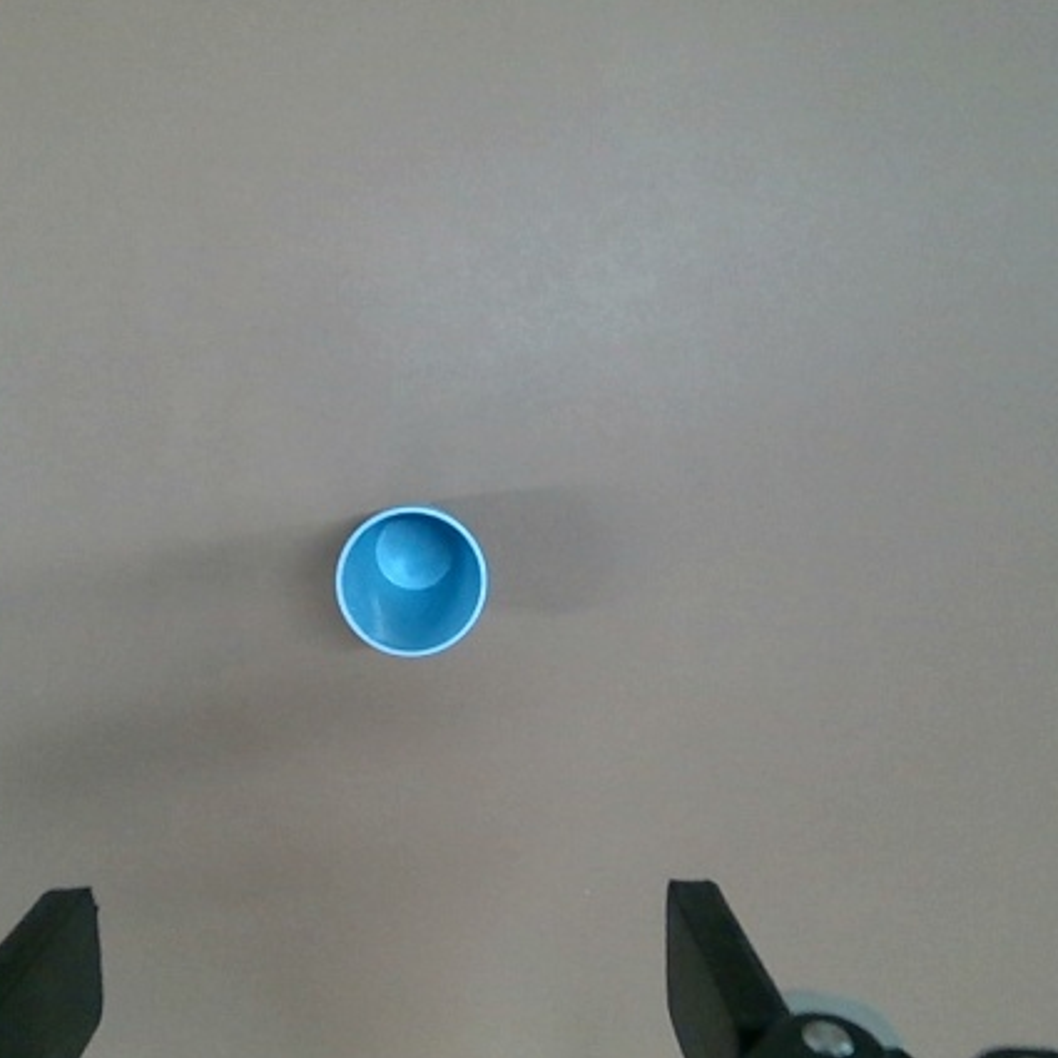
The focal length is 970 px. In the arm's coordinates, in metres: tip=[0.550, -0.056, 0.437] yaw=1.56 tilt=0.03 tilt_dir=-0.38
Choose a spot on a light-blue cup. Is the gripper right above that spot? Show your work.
Light-blue cup: at (409, 571)
Where the gripper would land: (429, 546)
Gap right in the picture ≈ -0.013 m
Gap up in the picture ≈ -0.016 m
Picture right, in the arm's axes = (cos(yaw), sin(yaw)) = (cos(1.56), sin(1.56)) = (0.011, 1.000)
Picture up, in the arm's axes = (-sin(yaw), cos(yaw)) = (-1.000, 0.011)
Move = gap right × picture right + gap up × picture up = -0.013 × (0.011, 1.000) + (-0.016) × (-1.000, 0.011) = (0.016, -0.013) m
Target = tip + move = (0.550, -0.056) + (0.016, -0.013) = (0.566, -0.069) m
Length of the move = √(0.016² + (-0.013)²) = 0.021 m
Lined up (within 0.02 m)? 0.021 ≥ 0.02, so no
